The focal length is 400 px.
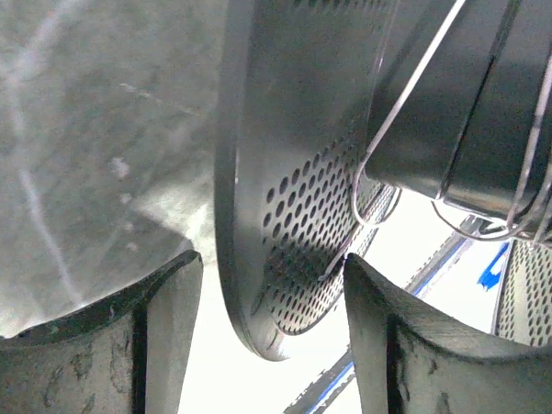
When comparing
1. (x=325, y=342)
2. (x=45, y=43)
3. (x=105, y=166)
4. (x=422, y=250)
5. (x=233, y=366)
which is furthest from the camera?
(x=422, y=250)

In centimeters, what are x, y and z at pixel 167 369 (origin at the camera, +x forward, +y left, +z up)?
(10.7, 2.9, -4.4)

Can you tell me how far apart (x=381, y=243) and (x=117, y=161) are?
234mm

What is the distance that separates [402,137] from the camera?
0.432ft

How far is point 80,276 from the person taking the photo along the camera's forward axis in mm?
123

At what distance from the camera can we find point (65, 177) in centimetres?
10.3

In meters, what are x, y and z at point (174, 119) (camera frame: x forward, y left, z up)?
(0.117, 0.030, 0.025)

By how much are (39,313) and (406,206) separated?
0.247 m

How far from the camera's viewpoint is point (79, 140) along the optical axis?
10.1cm

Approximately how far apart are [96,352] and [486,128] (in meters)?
0.120

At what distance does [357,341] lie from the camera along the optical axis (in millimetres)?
115

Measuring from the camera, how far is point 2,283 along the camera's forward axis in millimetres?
106

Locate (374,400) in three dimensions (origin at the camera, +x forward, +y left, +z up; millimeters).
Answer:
(94, -24, -47)

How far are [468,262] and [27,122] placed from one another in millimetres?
671

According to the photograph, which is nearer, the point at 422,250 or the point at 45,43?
the point at 45,43

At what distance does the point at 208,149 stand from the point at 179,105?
0.066 feet

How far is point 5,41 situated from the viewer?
8.0cm

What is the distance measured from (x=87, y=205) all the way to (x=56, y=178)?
0.041ft

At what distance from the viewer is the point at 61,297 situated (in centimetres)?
12.2

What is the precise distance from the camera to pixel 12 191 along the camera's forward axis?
0.096m

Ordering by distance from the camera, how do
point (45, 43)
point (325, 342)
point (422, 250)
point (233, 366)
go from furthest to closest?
point (422, 250)
point (325, 342)
point (233, 366)
point (45, 43)

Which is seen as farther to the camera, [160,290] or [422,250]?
[422,250]
